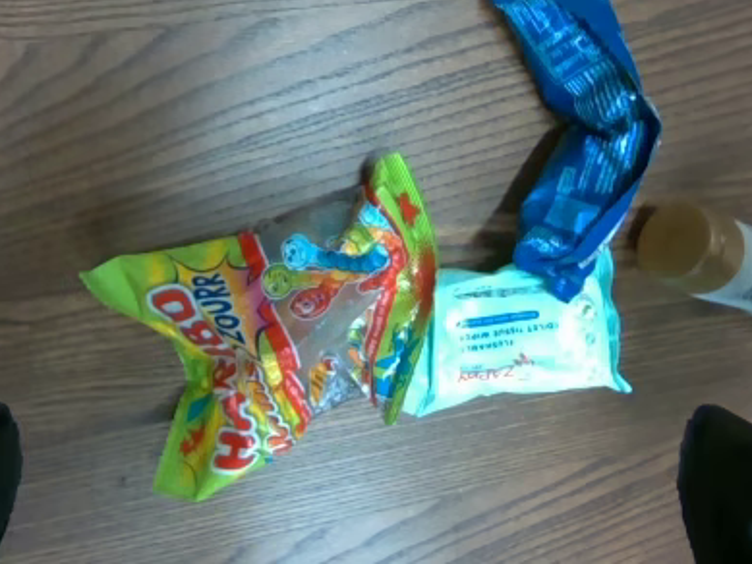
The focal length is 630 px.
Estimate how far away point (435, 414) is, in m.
0.364
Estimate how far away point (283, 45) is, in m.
0.321
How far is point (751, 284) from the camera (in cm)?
33.2
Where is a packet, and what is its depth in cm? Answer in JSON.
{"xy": [517, 342], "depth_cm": 33.1}
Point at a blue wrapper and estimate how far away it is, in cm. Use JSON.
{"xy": [555, 4], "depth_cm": 31.6}
